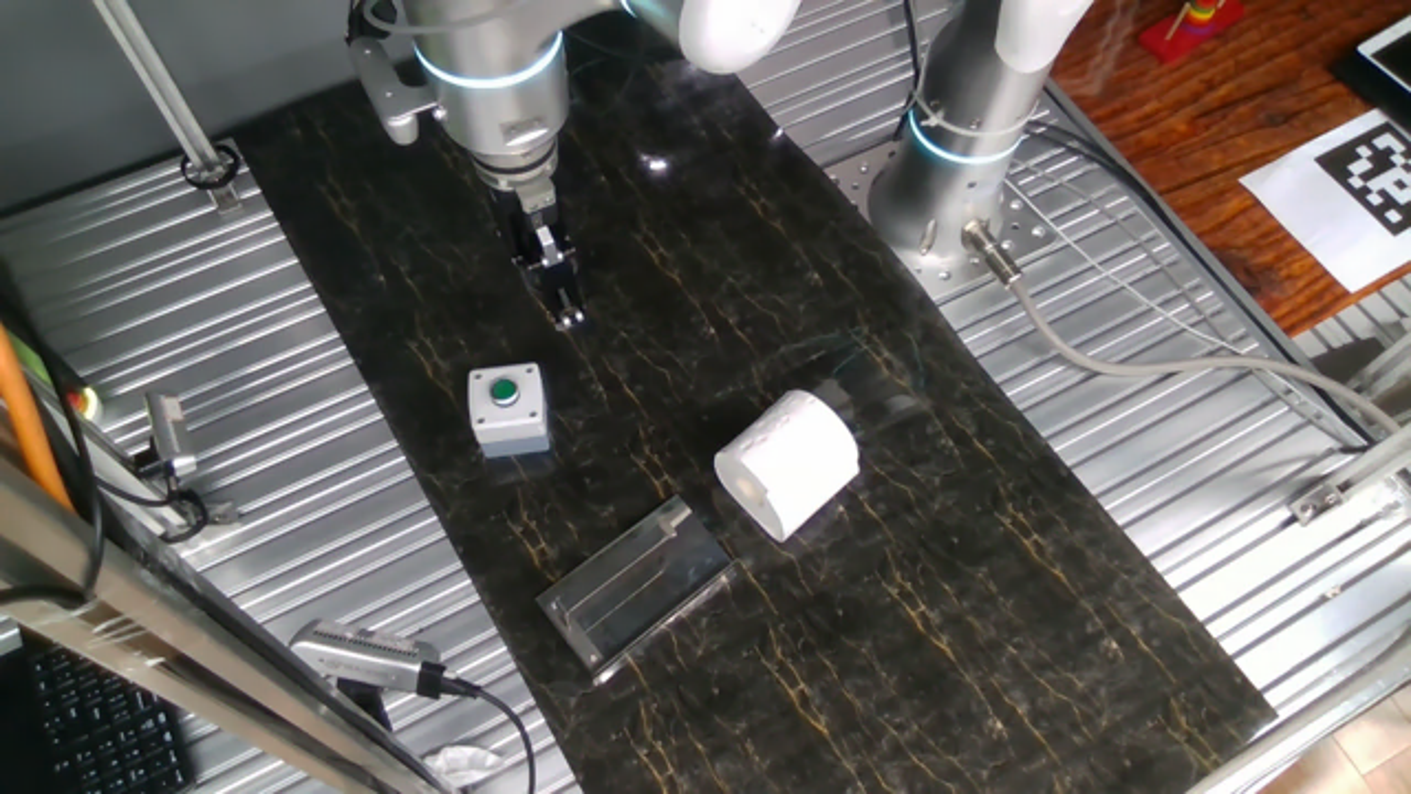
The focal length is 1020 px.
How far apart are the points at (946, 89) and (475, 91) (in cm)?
52.2
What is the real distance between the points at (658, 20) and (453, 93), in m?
0.157
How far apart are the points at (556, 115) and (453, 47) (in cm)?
10.8
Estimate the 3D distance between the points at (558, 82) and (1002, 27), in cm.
43.2
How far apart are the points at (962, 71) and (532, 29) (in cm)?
49.7
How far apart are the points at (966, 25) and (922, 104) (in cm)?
11.9
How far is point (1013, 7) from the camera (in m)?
0.885
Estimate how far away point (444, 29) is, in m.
0.639
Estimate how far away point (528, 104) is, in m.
0.707
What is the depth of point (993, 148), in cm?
106.6
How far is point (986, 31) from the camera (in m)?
0.937
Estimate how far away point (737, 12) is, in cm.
61.5
